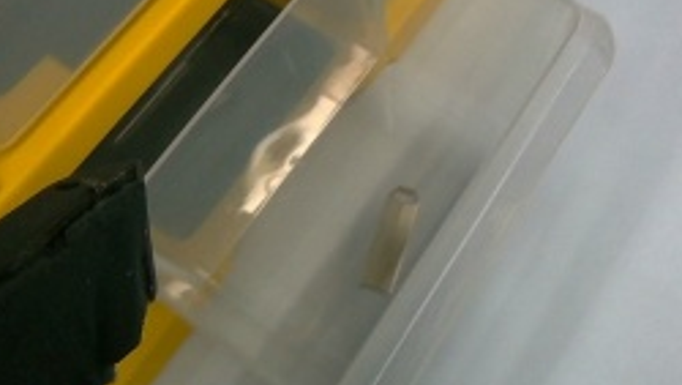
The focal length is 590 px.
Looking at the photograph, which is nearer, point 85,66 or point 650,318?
point 85,66

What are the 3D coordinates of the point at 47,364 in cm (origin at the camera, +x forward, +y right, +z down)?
(6.8, -3.2, 1.9)

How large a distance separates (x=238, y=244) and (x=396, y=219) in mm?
72

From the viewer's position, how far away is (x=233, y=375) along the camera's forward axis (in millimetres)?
229

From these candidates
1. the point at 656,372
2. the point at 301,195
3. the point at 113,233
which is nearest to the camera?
the point at 113,233

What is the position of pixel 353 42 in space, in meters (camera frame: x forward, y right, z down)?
(0.211, 0.005, -0.054)

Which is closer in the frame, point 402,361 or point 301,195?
point 402,361

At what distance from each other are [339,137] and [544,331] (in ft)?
0.37

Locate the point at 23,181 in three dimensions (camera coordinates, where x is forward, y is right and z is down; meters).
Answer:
(0.131, -0.067, -0.003)

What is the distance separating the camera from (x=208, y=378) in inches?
9.06

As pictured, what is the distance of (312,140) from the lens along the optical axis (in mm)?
237

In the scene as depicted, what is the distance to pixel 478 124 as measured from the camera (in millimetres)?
248

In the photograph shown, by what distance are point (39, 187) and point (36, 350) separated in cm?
7.9

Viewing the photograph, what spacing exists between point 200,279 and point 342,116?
9.2 centimetres

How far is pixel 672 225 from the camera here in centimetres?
22.4

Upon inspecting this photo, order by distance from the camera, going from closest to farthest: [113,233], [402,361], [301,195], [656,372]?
[113,233], [402,361], [656,372], [301,195]

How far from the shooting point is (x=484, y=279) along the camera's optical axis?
22.8 centimetres

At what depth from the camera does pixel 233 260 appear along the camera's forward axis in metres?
0.24

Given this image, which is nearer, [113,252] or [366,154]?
[113,252]

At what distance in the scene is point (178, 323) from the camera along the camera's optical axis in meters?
0.22

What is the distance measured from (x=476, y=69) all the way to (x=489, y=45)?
0.03 metres

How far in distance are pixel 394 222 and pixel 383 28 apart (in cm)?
7.3

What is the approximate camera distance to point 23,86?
0.13 m
